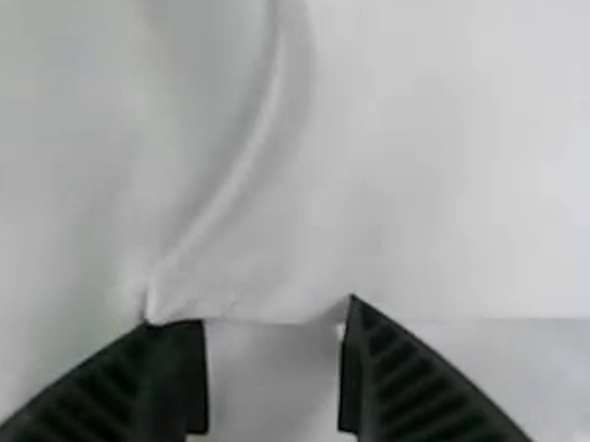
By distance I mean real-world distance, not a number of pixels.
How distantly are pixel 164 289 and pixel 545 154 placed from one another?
0.062 metres

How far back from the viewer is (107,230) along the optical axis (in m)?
0.123

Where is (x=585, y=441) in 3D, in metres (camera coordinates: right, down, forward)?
(0.049, 0.037, 0.152)

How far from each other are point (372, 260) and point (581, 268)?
35 millimetres

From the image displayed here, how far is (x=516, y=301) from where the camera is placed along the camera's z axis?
0.470ft

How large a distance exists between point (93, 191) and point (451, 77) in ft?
0.177

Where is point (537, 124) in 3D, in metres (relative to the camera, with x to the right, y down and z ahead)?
(0.037, -0.015, 0.136)

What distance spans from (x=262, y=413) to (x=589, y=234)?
0.059m

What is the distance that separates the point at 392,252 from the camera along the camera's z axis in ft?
0.447

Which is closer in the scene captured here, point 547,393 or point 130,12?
point 130,12

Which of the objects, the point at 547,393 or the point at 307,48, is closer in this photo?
the point at 307,48

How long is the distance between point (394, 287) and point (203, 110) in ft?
0.134

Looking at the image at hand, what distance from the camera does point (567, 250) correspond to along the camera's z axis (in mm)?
143

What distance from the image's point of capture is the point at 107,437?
0.342ft

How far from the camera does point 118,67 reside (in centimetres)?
11.8

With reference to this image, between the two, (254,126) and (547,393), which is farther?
(547,393)

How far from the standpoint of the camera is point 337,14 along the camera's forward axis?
0.123 meters

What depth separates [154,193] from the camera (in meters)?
0.124

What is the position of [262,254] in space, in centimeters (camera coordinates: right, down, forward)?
(-0.5, 0.5, 13.0)

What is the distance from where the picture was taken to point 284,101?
0.406ft

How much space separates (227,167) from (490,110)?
41mm
